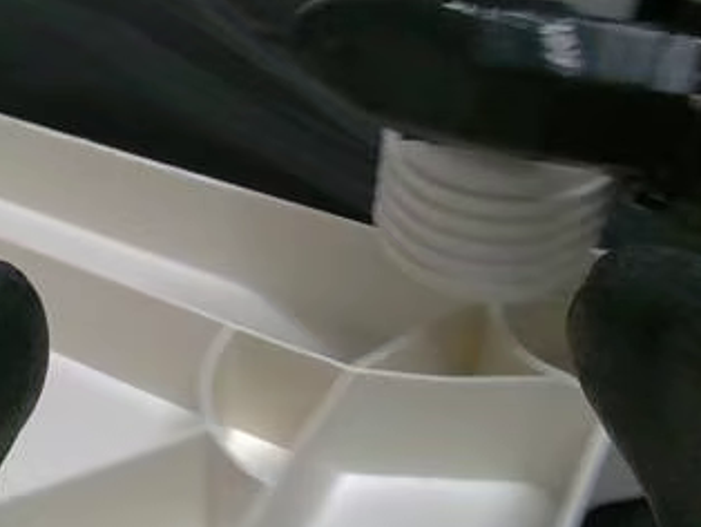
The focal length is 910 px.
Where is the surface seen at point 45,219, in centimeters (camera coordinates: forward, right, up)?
(32.1, -11.1, 1.6)

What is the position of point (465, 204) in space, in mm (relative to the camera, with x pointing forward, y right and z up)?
(178, 22, 11)

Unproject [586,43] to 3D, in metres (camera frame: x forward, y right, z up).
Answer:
(0.139, 0.034, 0.033)

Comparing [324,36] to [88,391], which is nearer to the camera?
[324,36]

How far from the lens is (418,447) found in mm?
232

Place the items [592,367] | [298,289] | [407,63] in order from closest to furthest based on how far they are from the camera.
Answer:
[592,367]
[407,63]
[298,289]

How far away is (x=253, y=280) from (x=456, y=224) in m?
0.125

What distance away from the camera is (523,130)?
0.143m

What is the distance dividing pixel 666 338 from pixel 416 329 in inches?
6.73

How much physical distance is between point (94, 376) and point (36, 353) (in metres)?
0.170

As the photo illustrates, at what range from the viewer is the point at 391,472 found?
233mm

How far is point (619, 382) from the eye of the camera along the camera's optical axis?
0.316 ft

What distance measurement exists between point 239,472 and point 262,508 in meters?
0.013

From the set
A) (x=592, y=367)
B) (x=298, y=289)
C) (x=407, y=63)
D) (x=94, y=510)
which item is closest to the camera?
(x=592, y=367)

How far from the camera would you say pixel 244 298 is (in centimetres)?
29.4

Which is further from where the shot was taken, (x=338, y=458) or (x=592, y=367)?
(x=338, y=458)

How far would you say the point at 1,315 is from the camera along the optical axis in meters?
0.088

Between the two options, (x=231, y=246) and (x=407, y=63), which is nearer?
(x=407, y=63)

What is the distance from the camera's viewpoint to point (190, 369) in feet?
0.822

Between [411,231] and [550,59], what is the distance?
0.193 feet

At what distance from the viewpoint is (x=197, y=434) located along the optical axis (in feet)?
0.723

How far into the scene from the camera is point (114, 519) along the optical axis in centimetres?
21.2
